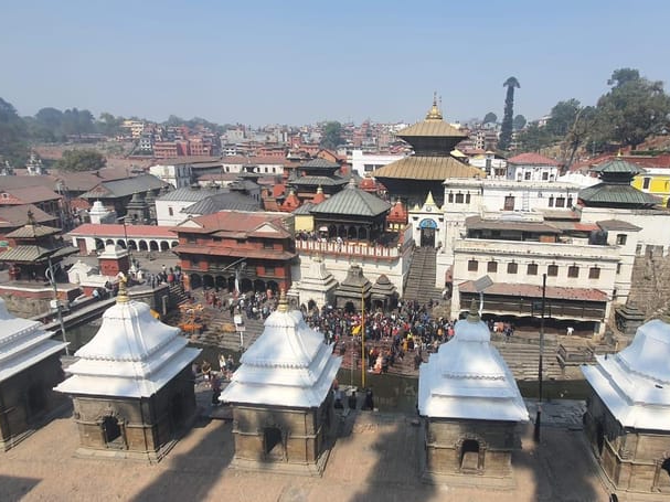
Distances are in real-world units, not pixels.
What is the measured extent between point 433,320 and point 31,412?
18.6m

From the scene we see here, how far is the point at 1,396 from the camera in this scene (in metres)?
13.6

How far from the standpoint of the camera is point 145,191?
58.9 meters

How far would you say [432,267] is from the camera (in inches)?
1214

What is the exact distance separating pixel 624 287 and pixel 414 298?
500 inches

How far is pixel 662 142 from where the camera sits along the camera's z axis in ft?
174

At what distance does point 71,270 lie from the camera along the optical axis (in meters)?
34.0

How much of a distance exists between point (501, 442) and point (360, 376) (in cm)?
1208

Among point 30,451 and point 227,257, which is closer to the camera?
point 30,451

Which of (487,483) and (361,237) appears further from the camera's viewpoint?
(361,237)

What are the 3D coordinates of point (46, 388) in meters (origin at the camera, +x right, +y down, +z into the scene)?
(-8.95, 4.36, 15.36)

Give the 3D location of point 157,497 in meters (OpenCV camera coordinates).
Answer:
(-4.25, 6.03, 11.50)

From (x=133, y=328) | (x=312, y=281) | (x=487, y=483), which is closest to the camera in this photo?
(x=487, y=483)

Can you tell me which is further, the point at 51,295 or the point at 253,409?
the point at 51,295

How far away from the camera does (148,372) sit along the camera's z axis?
40.4 ft

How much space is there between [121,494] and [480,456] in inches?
353

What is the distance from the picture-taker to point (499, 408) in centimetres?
1043

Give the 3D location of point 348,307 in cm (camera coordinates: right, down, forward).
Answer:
(95, 345, 2709)

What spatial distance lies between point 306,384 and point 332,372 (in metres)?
1.75

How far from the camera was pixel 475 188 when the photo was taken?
110ft

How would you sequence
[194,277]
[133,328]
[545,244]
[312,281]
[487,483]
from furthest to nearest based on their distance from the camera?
[194,277] → [312,281] → [545,244] → [133,328] → [487,483]

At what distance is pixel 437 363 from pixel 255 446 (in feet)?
17.5

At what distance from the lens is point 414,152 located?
43704 millimetres
